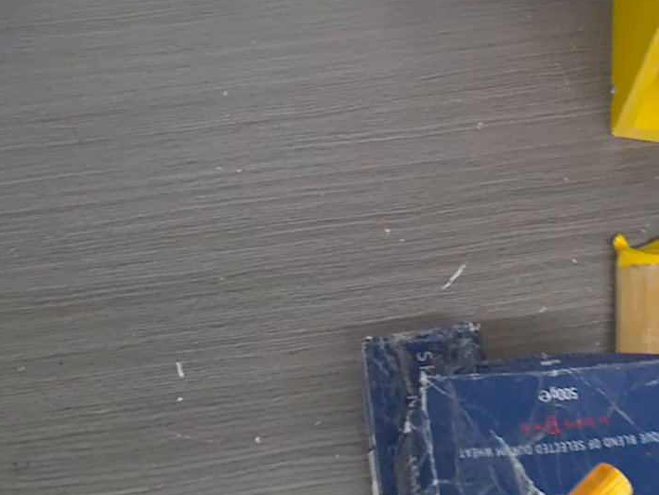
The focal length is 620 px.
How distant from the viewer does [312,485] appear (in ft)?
1.20

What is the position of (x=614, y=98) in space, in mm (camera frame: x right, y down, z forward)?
(222, -107, 465)

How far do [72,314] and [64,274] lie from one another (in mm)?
31

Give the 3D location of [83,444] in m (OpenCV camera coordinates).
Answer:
(-0.147, 0.112, 0.390)

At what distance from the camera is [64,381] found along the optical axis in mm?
411

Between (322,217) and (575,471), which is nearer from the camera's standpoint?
(575,471)

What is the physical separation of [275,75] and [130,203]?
0.490ft

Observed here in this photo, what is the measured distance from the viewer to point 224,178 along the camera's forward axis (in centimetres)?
47.2

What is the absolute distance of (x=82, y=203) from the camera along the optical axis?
474 mm

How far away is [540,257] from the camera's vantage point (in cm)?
41.7

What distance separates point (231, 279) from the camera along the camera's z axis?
0.43 m

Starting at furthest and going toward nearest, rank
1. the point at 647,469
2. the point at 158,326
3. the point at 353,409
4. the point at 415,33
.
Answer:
the point at 415,33
the point at 158,326
the point at 353,409
the point at 647,469

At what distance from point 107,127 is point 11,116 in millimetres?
80

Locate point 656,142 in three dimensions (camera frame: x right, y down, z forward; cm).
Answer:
(24.8, -7.3, 45.0)

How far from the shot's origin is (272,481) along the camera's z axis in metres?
0.37

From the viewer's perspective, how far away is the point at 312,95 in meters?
0.50

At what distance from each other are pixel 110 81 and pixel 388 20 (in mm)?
235

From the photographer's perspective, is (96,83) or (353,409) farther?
(96,83)

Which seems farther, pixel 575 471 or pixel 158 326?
pixel 158 326

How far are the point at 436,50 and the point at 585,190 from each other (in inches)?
6.54

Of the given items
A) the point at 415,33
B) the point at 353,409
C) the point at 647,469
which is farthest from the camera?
the point at 415,33

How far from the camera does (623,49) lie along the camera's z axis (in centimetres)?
46.4

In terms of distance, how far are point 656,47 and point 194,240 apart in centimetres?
33.1
